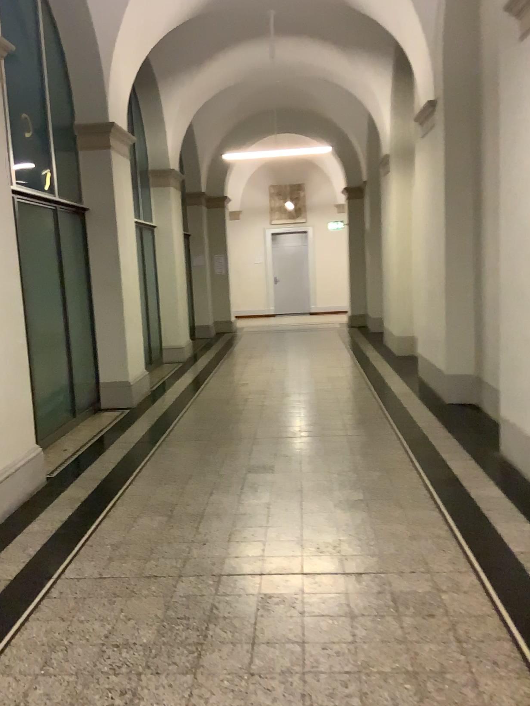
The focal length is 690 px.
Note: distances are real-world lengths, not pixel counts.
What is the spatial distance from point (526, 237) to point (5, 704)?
3730mm

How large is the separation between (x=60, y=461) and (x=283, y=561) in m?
2.12

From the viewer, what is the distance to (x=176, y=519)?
161 inches

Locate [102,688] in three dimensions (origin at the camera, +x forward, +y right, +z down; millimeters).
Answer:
(2483, -588, 1212)

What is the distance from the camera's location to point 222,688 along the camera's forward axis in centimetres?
245

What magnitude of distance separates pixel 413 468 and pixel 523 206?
1.88 metres

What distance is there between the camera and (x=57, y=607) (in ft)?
10.1

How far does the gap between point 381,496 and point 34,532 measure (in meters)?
2.09

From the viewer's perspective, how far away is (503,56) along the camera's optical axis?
194 inches

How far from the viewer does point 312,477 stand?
186 inches

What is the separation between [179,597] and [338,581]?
736 mm

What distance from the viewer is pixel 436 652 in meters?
2.62

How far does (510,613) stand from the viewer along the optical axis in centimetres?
286

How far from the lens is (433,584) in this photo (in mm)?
3147

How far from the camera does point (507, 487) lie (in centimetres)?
432

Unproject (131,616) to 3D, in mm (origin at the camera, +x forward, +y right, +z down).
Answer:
(2975, -578, 1143)

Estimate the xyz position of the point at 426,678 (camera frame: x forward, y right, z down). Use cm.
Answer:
(246, 57, 115)
